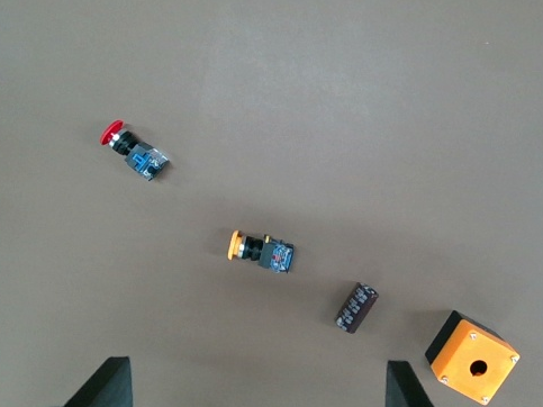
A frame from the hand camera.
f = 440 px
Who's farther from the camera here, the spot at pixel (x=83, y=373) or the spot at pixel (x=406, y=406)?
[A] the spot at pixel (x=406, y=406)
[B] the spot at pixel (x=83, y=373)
[B]
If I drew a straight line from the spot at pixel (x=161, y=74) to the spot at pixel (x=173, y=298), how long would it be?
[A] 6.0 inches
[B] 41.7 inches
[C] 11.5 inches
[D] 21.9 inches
[C]
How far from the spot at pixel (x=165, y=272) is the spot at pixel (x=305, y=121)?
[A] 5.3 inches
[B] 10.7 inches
[B]
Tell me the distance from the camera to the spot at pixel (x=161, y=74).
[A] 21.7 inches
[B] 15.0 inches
[A]
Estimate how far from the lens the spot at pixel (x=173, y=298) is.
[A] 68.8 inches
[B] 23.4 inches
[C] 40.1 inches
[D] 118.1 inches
[B]
